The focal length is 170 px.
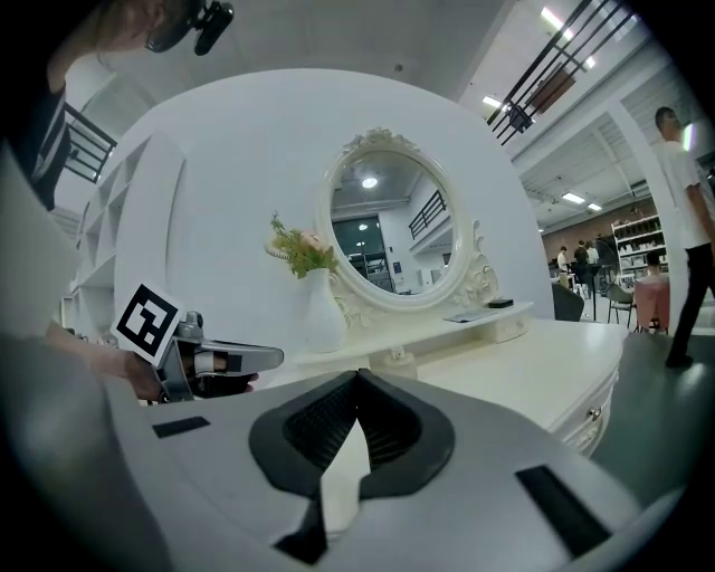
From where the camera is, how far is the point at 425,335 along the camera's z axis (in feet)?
1.266

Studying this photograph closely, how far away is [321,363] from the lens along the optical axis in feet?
1.160

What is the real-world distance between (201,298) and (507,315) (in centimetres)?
103.5

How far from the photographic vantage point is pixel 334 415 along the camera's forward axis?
0.076 metres

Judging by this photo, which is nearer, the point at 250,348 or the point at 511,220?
the point at 250,348

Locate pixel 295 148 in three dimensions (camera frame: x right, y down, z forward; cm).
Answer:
(-25.8, -56.6, 55.7)

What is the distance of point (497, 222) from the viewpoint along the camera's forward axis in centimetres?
56.9

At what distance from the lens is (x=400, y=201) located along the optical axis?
596mm

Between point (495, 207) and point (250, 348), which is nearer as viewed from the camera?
point (250, 348)

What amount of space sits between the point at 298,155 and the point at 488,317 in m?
0.867

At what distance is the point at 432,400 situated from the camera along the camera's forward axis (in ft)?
0.209

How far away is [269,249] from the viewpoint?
36.0 cm

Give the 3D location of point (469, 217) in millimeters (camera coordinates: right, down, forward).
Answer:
(407, -251, 528)

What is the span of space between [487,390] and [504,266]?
531 mm

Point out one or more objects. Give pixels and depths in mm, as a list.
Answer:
- bottle (396, 355): 314 mm

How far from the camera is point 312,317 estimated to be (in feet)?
1.299

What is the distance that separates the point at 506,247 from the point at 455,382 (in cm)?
60.9

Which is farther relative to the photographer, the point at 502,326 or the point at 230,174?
the point at 230,174
